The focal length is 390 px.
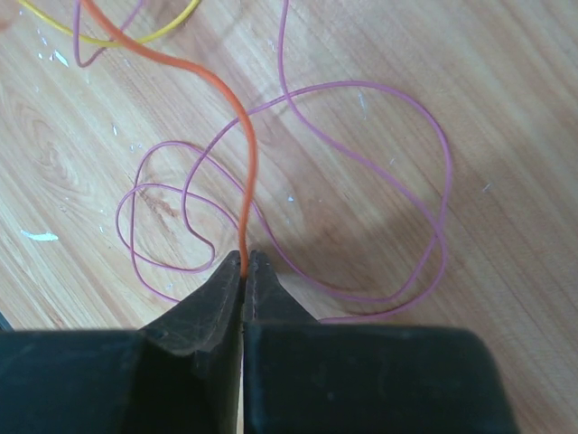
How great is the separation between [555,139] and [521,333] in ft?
0.19

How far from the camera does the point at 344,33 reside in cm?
10.9

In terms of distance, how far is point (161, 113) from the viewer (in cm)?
14.5

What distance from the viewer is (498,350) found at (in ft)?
0.41

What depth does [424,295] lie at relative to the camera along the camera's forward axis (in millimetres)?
129

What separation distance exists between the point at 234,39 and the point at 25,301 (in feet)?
0.77

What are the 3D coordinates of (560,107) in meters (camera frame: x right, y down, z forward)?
(0.065, -0.026, 0.097)

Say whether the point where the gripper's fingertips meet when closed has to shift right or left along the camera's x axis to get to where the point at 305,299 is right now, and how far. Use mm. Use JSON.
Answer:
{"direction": "right", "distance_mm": 23}

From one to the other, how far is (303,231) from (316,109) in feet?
0.14

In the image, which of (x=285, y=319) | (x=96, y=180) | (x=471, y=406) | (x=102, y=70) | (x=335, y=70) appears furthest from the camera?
(x=96, y=180)

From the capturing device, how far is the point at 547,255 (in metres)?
0.11

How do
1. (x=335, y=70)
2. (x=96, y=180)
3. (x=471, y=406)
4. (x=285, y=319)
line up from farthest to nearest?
(x=96, y=180) > (x=335, y=70) > (x=285, y=319) > (x=471, y=406)

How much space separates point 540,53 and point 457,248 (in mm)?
54

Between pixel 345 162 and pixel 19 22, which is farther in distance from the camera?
pixel 19 22

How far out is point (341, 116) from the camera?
11.8 centimetres

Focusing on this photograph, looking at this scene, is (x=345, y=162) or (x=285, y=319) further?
(x=345, y=162)

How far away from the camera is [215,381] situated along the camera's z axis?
0.07 metres

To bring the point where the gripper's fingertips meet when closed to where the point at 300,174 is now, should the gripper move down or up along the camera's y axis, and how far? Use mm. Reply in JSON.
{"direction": "up", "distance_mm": 32}

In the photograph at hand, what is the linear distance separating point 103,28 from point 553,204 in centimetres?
15.9

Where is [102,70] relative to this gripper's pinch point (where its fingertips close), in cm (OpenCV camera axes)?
(-5.8, -7.6, 0.0)

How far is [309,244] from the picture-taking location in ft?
0.46

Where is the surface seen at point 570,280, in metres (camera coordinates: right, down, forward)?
(0.076, 0.017, 0.110)

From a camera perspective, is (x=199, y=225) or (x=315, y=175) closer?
(x=315, y=175)

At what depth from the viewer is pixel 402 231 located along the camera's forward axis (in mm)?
124

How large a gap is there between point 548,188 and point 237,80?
0.10m

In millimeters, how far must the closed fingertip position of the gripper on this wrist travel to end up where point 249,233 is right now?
11

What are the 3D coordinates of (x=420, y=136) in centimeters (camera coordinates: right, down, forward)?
(3.7, -2.3, 11.2)
